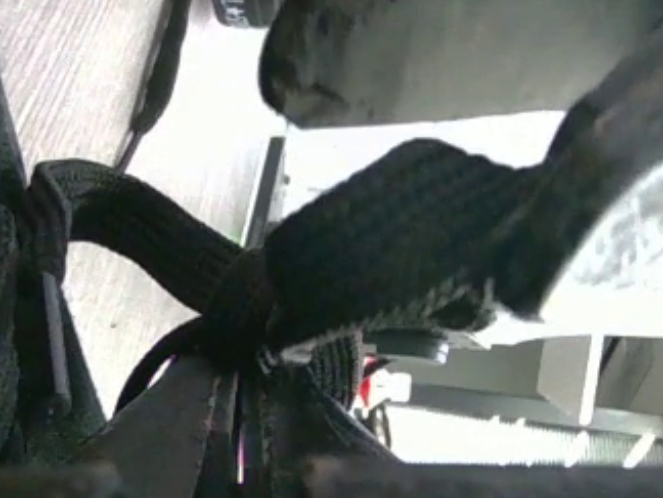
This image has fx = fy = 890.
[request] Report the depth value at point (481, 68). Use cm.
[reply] It's 9 centimetres away.
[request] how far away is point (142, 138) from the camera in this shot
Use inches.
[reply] 11 inches.
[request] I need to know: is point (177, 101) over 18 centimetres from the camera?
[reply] yes
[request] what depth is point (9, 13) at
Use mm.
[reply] It's roughly 168 millimetres from the lens.
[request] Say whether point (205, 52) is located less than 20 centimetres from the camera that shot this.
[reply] no
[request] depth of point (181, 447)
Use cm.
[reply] 9 centimetres.
